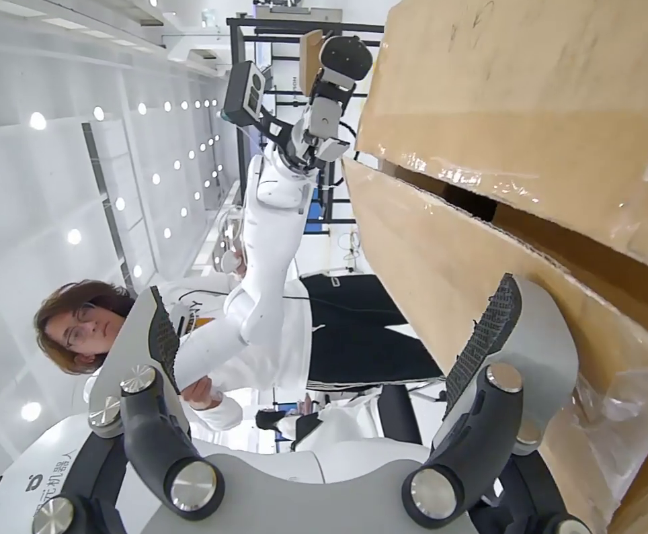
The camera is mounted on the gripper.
[request] Depth of the surface at (559, 99) from the viewer?
[reply] 0.089m
[request] How much more distant from the viewpoint is the surface at (15, 513) than the surface at (645, 422)?
[reply] 0.238m
[request] Compute the depth of the surface at (633, 181) in camera coordinates.
[reply] 0.068m
